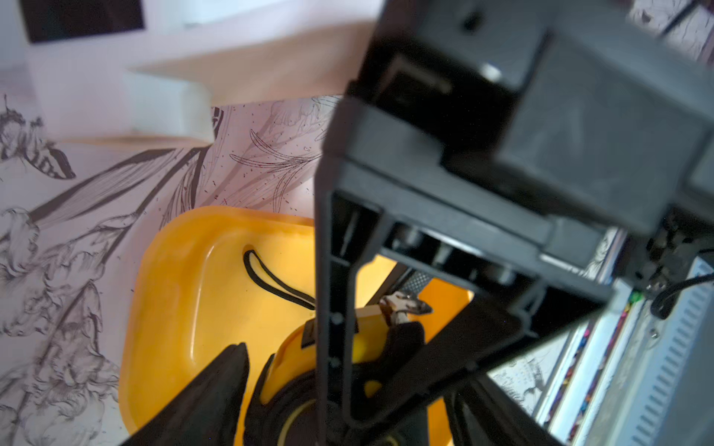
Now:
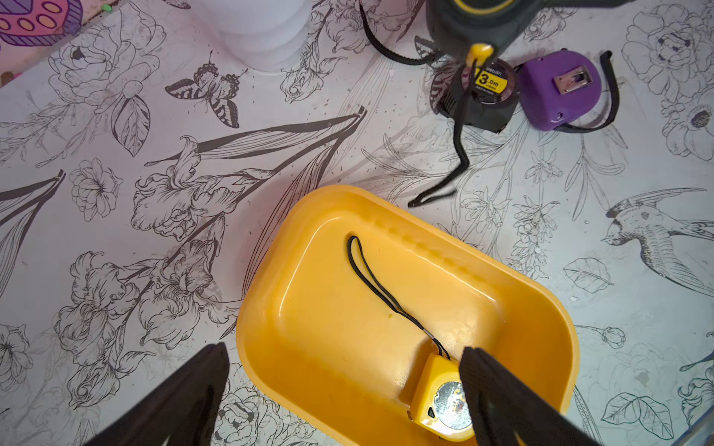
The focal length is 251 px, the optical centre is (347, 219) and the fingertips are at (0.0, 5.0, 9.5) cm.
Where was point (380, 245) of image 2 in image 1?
[280, 249]
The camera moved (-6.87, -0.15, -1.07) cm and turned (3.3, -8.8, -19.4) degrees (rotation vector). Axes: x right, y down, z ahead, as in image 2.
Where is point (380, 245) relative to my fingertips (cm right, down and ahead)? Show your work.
In image 1: (280, 249)
Lens distortion: small
With the camera's turn undone = (280, 249) rotated by (-3.3, 8.8, 19.4) degrees = (311, 245)
Parallax in x = 311 - 380 = -69 px
Pixels from centre = 311 - 347 = -36 px
Depth = (focal length × move right - pixels from centre × move ahead) / parallax = (251 × (-6.87) - (-36) × (-1.07)) / (-69) = (-1724.37 - 38.52) / (-69) = -1762.89 / (-69) = 25.5 cm
Right of the camera = (x - centre x) × depth / focal length = (380 - 347) × 25.5 / 251 = 3.4 cm
Down from the camera = (y - centre y) × depth / focal length = (245 - 219) × 25.5 / 251 = 2.6 cm
From the fingertips = (right, down, depth) - fingertips = (3.4, 2.6, 25.5) - (0.0, 5.0, 9.5) = (3.4, -2.4, 16.0) cm
Would closing now pinch that exact spot? no
